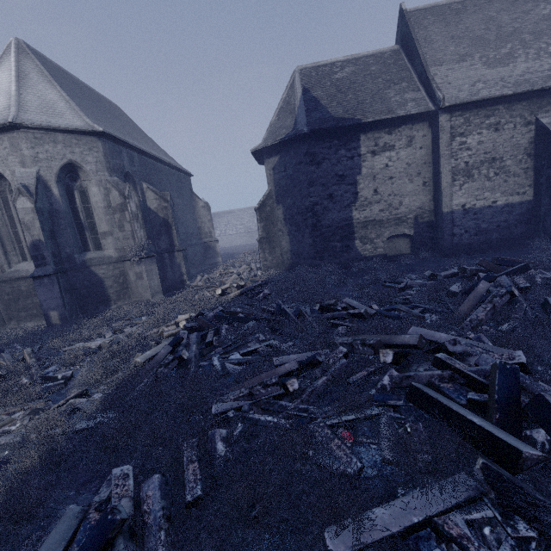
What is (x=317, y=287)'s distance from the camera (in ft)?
36.0

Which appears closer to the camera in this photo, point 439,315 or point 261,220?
point 439,315

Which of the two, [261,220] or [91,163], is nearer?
[91,163]

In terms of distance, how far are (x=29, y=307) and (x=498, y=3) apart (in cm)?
2645

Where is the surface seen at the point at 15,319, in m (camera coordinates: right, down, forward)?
(-10.40, 1.77, 11.00)

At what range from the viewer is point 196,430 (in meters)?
3.36

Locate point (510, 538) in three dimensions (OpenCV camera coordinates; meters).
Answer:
(1.78, 2.00, 2.10)

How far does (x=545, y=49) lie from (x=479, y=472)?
19.3 metres

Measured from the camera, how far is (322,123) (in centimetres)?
1332

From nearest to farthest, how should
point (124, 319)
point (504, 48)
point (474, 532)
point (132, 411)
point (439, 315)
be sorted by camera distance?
point (474, 532)
point (132, 411)
point (439, 315)
point (124, 319)
point (504, 48)

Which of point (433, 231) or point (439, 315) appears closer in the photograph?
point (439, 315)

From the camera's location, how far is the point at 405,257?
1435 centimetres

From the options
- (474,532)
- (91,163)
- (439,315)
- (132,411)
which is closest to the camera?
(474,532)

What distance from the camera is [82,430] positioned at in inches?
151

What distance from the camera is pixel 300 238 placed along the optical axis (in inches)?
613

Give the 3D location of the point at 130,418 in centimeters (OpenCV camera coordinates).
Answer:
(-198, 196, 376)

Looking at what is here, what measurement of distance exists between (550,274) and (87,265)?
52.1 ft

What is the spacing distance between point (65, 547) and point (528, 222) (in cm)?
1822

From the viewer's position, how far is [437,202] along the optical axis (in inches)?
540

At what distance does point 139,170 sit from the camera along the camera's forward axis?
1424 cm

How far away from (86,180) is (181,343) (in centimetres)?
945

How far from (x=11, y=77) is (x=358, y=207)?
1564 cm

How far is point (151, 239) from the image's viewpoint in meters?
14.6
